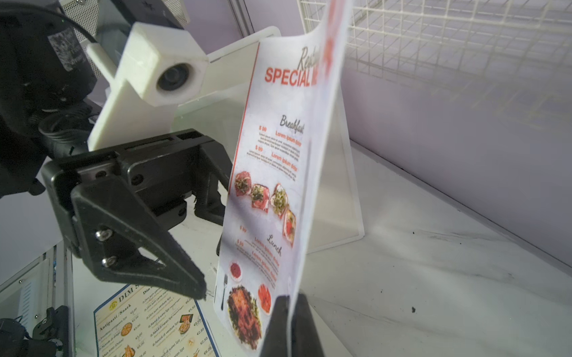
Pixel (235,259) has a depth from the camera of 0.168 m.
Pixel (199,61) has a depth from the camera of 0.121 m.
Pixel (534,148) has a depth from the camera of 0.282 m.
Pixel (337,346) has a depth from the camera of 0.343 m.
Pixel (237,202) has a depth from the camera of 0.163 m.
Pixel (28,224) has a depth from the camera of 0.597 m.
